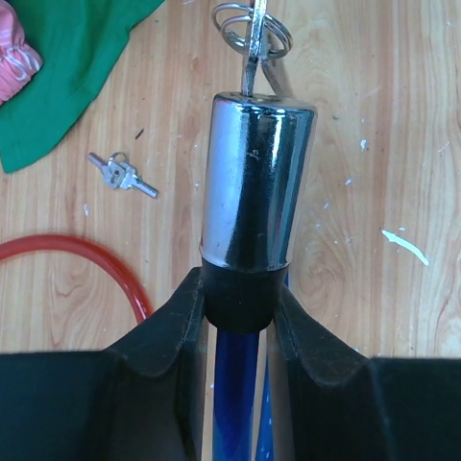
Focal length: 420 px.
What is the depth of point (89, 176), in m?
0.334
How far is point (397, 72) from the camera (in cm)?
26.8
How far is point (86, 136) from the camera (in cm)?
33.8
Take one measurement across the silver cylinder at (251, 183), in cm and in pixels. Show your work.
Physical size ≈ 2.2 cm
Edges: (207, 178), (300, 189)
Size in pixels = sqrt((300 - 207)^2 + (189 - 178)^2) = 94 px
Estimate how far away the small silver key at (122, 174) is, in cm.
35.0
